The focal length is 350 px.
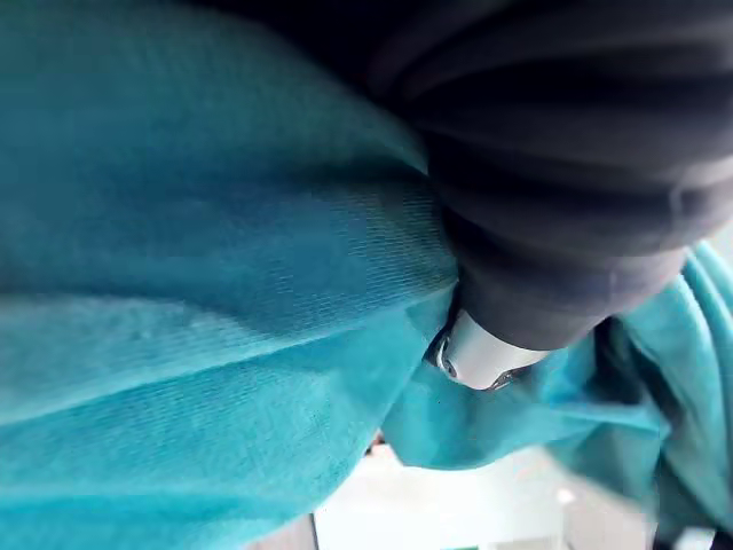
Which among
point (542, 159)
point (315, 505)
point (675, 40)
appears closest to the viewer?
point (675, 40)

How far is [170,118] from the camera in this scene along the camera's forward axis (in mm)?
76

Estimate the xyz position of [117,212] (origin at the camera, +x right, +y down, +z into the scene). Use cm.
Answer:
(-5.9, -1.7, 7.9)

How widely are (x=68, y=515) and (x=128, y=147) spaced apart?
0.09 m

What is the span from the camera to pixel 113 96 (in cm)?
7.1

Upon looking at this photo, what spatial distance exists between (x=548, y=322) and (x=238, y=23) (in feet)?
0.31

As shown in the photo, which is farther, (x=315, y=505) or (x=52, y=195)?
(x=315, y=505)

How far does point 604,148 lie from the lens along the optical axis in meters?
0.04

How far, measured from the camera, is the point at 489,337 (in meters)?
0.08

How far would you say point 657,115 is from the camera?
0.04 metres

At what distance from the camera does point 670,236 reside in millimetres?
49

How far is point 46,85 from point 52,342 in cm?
5.2

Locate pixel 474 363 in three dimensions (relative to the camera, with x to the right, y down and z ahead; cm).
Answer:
(2.7, 2.1, 9.3)

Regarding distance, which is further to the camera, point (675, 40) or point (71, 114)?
point (71, 114)

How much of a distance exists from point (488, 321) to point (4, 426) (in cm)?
10.7

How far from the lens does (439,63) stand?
0.06 metres

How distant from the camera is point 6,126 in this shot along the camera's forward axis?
0.213ft

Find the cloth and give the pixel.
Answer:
(206, 285)
